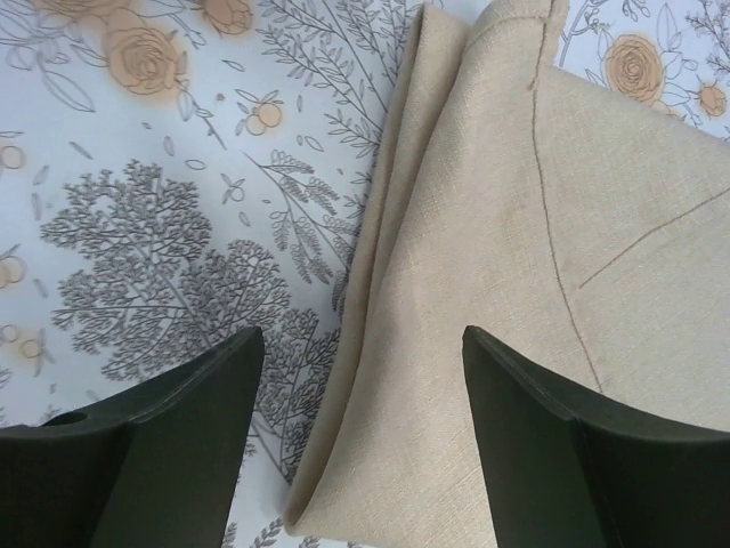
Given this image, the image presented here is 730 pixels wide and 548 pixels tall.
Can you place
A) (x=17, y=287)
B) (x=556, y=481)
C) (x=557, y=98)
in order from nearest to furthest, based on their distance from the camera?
(x=556, y=481) → (x=17, y=287) → (x=557, y=98)

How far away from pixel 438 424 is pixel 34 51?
220mm

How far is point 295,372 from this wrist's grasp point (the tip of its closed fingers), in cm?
5.7

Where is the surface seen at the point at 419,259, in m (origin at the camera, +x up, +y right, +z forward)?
(0.008, 0.022, 0.183)

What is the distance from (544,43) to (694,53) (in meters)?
0.137

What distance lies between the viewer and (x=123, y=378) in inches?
6.92

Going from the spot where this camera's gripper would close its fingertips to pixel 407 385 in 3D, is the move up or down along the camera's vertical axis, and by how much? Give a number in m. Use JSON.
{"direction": "down", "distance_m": 0.025}

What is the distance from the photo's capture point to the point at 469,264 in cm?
20.2

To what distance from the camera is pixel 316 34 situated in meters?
0.194

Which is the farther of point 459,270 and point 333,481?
point 459,270

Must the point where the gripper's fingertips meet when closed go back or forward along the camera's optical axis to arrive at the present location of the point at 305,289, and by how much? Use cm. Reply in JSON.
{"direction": "forward", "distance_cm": 4.5}

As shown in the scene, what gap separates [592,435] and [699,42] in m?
0.288

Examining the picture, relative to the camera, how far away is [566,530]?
74 millimetres

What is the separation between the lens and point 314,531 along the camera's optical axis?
0.581 ft

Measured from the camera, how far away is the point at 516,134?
0.199 metres

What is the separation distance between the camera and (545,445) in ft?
0.265

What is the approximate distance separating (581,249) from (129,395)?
21.4 cm

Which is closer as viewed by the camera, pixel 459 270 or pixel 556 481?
pixel 556 481

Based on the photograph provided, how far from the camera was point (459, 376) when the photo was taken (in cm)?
20.7

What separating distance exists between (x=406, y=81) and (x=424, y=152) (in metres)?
0.036

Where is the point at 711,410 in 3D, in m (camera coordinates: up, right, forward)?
(-0.075, 0.198, 0.254)

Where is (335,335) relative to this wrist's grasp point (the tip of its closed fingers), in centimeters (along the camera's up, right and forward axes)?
(-0.5, -1.2, 4.8)

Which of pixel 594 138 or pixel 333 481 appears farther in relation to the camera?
pixel 594 138

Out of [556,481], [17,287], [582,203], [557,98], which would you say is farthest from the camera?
[582,203]

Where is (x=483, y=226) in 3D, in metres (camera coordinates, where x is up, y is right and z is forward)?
(0.024, 0.053, 0.203)

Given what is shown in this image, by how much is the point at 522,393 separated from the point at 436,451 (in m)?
0.120

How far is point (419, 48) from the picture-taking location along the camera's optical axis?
182 millimetres
